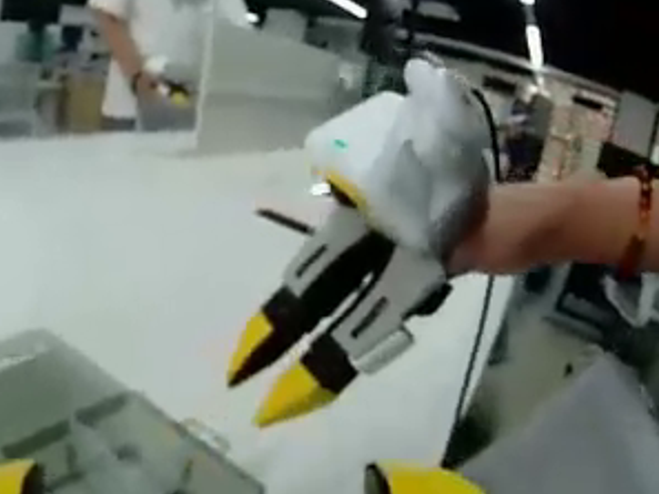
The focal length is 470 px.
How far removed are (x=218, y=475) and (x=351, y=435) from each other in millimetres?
147

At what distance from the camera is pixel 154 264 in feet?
1.828

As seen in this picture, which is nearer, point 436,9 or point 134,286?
point 134,286

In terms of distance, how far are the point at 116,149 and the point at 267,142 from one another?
0.483 meters

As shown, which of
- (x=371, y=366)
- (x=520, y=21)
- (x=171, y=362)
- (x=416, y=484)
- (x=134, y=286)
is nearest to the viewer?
(x=416, y=484)

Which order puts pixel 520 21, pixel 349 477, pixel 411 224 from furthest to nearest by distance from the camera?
pixel 520 21 → pixel 349 477 → pixel 411 224

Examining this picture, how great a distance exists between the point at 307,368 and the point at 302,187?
0.919 meters

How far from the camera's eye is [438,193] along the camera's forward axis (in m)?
0.212

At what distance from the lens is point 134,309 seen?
0.453 m

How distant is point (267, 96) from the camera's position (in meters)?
1.362

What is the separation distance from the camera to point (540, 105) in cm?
518.3

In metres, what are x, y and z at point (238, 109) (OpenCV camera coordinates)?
(-0.241, -0.386, 1.267)

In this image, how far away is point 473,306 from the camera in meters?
0.699

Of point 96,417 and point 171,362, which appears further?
point 171,362

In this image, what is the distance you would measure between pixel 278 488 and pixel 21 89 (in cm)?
296.9

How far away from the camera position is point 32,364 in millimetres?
305

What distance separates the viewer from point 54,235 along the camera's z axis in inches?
21.95

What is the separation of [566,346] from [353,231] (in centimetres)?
281.5

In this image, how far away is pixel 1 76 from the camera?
87.63 inches

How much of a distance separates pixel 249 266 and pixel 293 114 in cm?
101.0

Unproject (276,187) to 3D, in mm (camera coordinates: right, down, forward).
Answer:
(-119, -136, 1069)

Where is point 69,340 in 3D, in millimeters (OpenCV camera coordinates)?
(-230, 85, 372)

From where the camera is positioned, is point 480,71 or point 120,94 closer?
point 120,94
